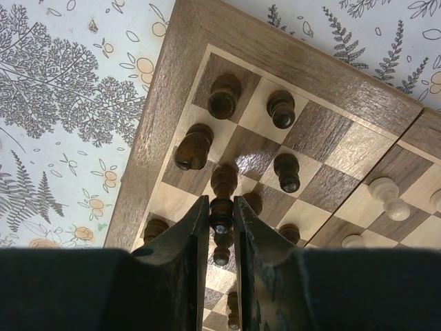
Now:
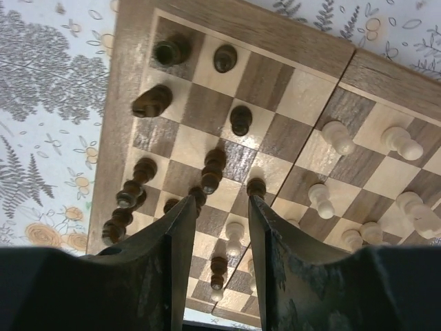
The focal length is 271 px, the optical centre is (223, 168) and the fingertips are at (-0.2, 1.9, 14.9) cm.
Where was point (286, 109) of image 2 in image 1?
[335, 161]
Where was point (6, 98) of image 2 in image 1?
[22, 113]
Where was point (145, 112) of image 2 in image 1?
[189, 165]
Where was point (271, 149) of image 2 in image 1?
[311, 198]
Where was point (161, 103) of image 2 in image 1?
[205, 151]
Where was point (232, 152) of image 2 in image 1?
[269, 197]
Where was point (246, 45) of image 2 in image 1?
[304, 93]
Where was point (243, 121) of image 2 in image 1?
[294, 177]
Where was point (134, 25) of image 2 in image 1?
[182, 59]
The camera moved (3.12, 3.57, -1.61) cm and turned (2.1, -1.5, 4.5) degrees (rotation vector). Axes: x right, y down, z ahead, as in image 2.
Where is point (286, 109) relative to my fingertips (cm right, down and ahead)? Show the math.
In image 1: (335, 161)
Lens distortion: small
With the camera's turn undone = (335, 161) rotated by (-2.1, 1.5, -4.5) degrees = (343, 162)
Disparity in x = 343 - 286 = 57 px
Pixels from centre = 343 - 223 = 120 px
Depth = (focal length * move right - pixels from centre * move ahead) / disparity = (271 * 3.12 - 120 * (-1.61)) / 57 = (845.52 - (-193.2)) / 57 = 1038.72 / 57 = 18.2 cm
Right of the camera = (x - centre x) * depth / focal length = (286 - 223) * 18.2 / 271 = 4.2 cm
Down from the camera = (y - centre y) * depth / focal length = (109 - 168) * 18.2 / 271 = -4.0 cm
From the fingertips = (right, down, depth) - fingertips = (4.2, -4.0, 18.2) - (-0.2, 1.9, 14.9) = (4.4, -5.9, 3.3) cm
Between the fingers? no
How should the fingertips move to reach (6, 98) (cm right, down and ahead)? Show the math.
In image 1: (22, 113)
Lens distortion: small
With the camera's turn undone = (22, 113) rotated by (-2.1, 1.5, -4.5) degrees = (31, 139)
Disparity in y = 139 - 98 = 41 px
Pixels from centre = 139 - 168 = -29 px
Depth = (focal length * move down - pixels from centre * move ahead) / disparity = (271 * 3.57 - (-29) * (-1.61)) / 41 = (967.47 - 46.69) / 41 = 920.78 / 41 = 22.5 cm
Right of the camera ~ -18.3 cm
Down from the camera ~ -5.9 cm
From the fingertips = (right, down, depth) - fingertips = (-18.3, -5.9, 22.5) - (-0.2, 1.9, 14.9) = (-18.1, -7.8, 7.6) cm
Between the fingers? no
